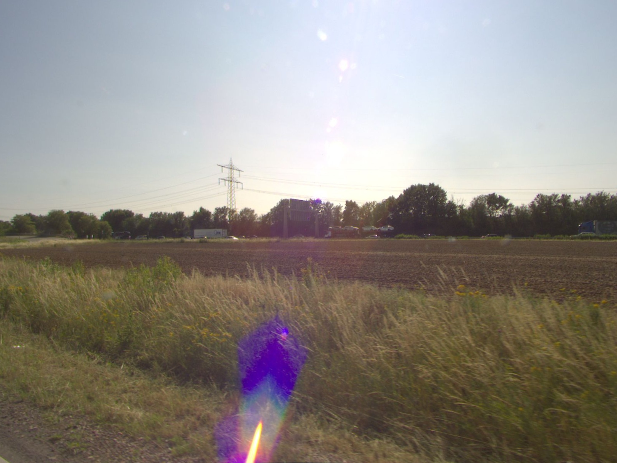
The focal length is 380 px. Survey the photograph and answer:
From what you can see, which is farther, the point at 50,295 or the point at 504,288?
the point at 504,288

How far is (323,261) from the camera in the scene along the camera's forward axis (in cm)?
1740

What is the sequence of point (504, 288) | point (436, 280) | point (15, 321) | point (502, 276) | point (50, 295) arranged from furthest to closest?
point (502, 276) → point (436, 280) → point (504, 288) → point (50, 295) → point (15, 321)

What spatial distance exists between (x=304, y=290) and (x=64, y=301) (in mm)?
4525

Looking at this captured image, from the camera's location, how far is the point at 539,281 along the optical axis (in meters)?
10.4

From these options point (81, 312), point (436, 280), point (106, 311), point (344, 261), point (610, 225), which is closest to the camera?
point (81, 312)

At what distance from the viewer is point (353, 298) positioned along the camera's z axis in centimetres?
596

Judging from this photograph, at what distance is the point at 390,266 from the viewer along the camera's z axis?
14472 millimetres

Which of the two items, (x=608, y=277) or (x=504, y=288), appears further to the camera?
(x=608, y=277)

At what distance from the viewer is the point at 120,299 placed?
6784 millimetres

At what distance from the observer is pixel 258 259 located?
61.9 ft

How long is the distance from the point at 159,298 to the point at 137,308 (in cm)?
50

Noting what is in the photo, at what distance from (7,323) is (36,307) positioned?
0.63 m

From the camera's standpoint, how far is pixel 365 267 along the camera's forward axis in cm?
1435

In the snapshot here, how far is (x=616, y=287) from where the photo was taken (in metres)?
9.46

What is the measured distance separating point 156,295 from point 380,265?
32.2 ft

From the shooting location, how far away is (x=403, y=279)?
36.3 feet

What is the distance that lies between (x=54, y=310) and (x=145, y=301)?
1563 millimetres

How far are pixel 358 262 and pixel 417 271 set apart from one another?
13.6 feet

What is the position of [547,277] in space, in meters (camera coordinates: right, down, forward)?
(6.92, 1.31, 11.15)

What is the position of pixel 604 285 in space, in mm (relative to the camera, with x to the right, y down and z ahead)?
(7486, 1315, 9778)

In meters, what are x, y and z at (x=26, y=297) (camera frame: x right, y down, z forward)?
(-5.88, 1.32, 7.72)

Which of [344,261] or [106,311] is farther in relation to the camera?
[344,261]
